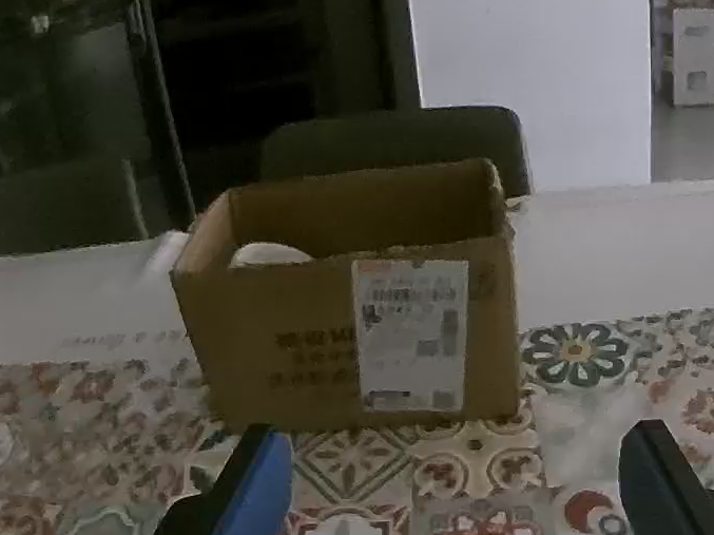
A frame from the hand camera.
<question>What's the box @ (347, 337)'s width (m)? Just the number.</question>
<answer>0.231</answer>
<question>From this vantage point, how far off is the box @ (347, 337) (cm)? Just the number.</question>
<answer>44.1</answer>
